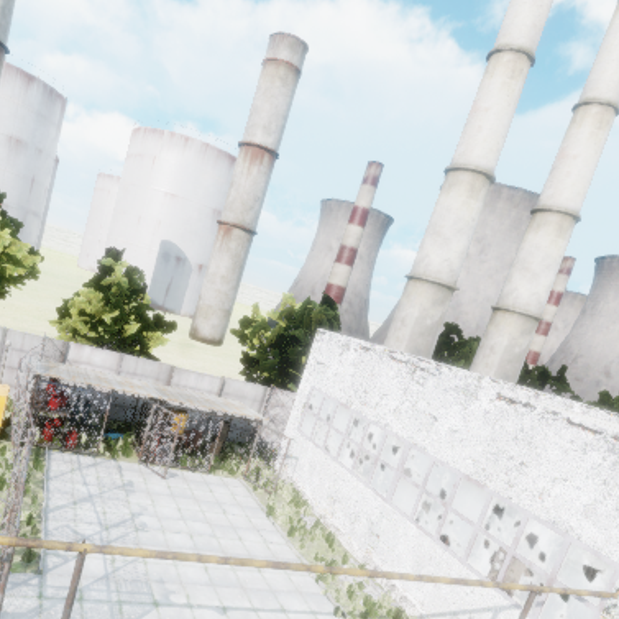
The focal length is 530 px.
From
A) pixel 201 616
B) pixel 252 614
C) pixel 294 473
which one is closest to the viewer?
pixel 201 616

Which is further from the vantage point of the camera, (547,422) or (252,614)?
(547,422)

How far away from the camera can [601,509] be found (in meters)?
13.3

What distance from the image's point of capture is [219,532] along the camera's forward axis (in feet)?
59.5

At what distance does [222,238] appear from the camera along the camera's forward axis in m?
75.2

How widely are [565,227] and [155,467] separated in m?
27.6

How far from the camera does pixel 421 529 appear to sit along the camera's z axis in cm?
1772

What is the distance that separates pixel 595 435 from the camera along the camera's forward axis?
14040 mm

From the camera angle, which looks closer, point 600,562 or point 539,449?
point 539,449

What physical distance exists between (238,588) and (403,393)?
9.55 meters

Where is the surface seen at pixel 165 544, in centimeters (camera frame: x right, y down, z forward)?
(-478, 780, 1600)

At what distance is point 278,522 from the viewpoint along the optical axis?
68.3 ft

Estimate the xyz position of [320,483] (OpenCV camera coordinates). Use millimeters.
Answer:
(467, 8028, 23414)

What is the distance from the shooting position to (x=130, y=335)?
2812cm

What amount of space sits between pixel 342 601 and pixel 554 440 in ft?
26.7

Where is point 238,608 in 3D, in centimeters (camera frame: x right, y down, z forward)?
(-201, 863, 1392)

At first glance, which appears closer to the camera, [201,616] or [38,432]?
[201,616]

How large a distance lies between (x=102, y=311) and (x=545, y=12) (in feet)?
91.4

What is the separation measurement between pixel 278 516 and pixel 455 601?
8.22 metres

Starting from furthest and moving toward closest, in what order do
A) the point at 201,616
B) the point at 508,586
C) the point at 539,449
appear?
1. the point at 539,449
2. the point at 201,616
3. the point at 508,586

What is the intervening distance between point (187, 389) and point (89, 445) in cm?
751

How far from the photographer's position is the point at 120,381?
23.4 metres

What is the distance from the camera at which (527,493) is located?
14972 mm
